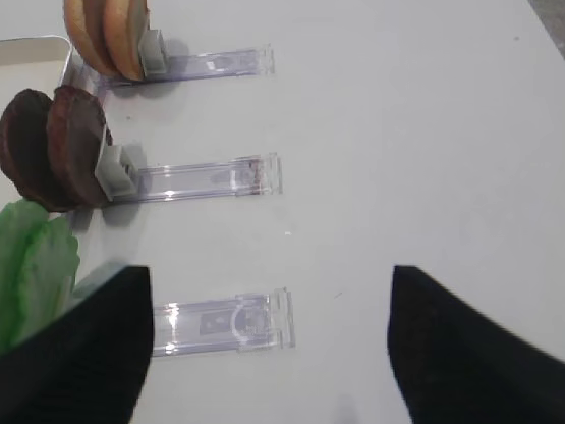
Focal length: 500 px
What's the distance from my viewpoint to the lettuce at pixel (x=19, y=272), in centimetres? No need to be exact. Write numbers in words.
twenty-five centimetres
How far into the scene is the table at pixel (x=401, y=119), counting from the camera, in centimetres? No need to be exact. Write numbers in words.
forty-four centimetres
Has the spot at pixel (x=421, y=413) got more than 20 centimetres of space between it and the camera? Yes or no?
no
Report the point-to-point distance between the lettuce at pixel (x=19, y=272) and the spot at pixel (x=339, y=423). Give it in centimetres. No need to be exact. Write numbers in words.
twenty centimetres
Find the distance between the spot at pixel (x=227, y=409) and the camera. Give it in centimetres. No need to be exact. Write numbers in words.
thirty-one centimetres
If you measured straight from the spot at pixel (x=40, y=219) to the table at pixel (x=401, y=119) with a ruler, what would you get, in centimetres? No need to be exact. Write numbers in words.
thirty centimetres
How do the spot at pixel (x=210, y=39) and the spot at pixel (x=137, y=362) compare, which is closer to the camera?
the spot at pixel (x=137, y=362)
